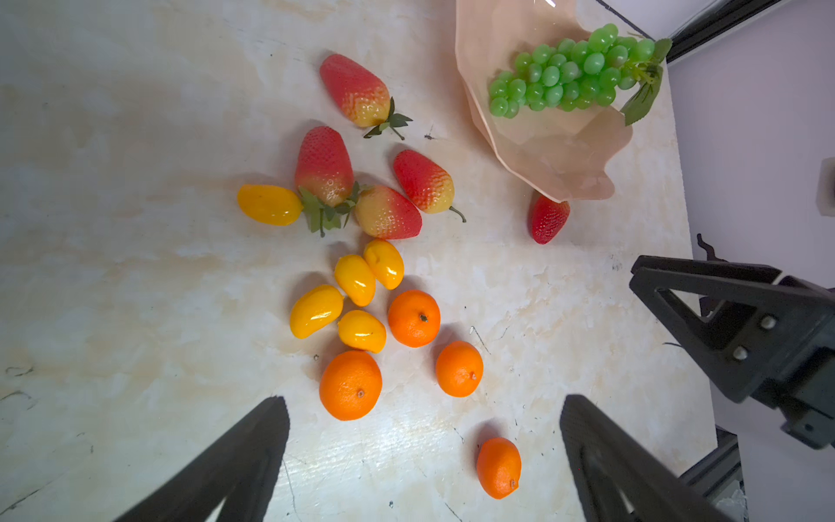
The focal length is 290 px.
finger alignment to the small strawberry at pixel (424, 180): 0.004 m to the right and 0.028 m up.
the fruit bowl at pixel (555, 147) depth (from camera): 0.350 m.
the small strawberry at pixel (424, 180) forward offset from the jaw tips along the tool axis: 0.176 m.
the fruit bowl at pixel (555, 147) horizontal offset from tool tip: 0.162 m to the right.
vertical error from the tool axis to the fruit bowl at pixel (555, 147), wrist view: 0.033 m up.
